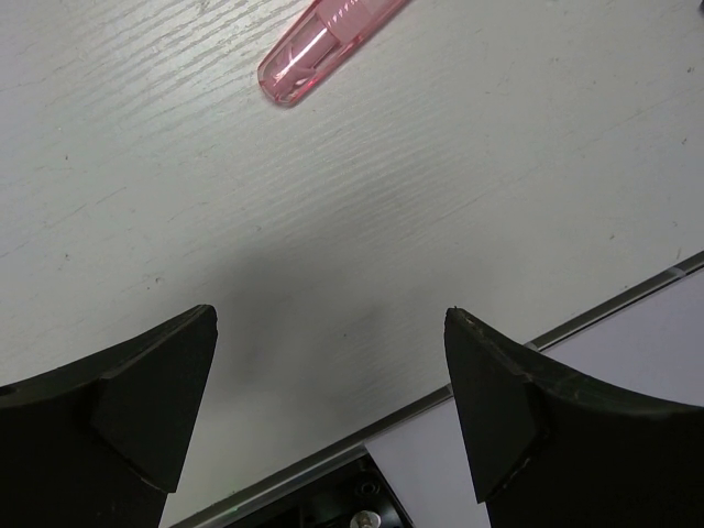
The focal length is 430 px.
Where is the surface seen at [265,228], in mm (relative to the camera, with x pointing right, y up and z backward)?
(-38, 19, -210)

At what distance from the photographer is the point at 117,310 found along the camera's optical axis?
0.696ft

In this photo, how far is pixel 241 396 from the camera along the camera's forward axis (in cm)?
23.6

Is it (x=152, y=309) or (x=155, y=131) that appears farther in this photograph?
(x=152, y=309)

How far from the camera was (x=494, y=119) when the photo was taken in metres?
0.209

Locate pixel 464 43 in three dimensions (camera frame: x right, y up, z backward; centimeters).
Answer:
(5.6, 10.3, -19.6)

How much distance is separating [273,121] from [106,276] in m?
0.109

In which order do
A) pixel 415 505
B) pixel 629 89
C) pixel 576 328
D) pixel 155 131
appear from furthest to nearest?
pixel 415 505 → pixel 576 328 → pixel 629 89 → pixel 155 131

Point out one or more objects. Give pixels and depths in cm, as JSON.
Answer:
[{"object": "pink capsule", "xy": [330, 44], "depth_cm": 18.1}]

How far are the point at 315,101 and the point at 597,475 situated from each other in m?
0.178

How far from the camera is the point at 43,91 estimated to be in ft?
0.589

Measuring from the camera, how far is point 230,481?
0.253 metres

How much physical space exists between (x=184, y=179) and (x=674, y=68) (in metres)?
0.246

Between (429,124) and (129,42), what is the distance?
0.445ft

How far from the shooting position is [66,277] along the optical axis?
0.669ft

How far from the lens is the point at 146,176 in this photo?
0.640 feet

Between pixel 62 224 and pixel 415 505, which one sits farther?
pixel 415 505

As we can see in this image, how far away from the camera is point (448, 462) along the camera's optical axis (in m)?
0.267
